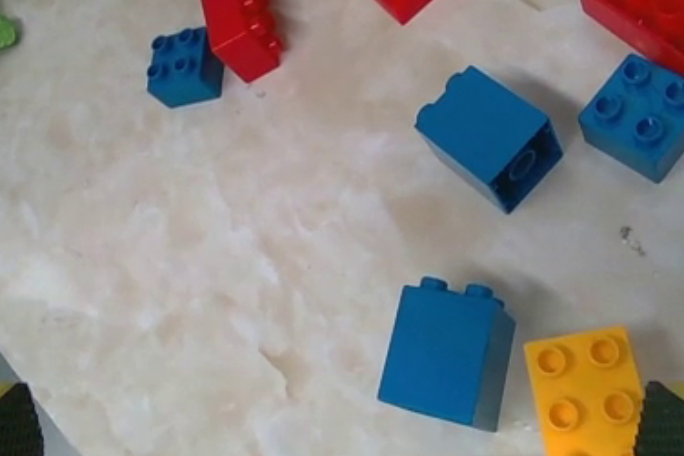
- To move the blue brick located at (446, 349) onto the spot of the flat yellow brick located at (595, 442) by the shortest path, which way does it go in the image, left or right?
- right
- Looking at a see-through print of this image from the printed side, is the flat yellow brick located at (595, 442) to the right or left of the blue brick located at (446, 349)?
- right
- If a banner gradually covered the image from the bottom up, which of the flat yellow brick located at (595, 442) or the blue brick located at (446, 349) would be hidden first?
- the flat yellow brick
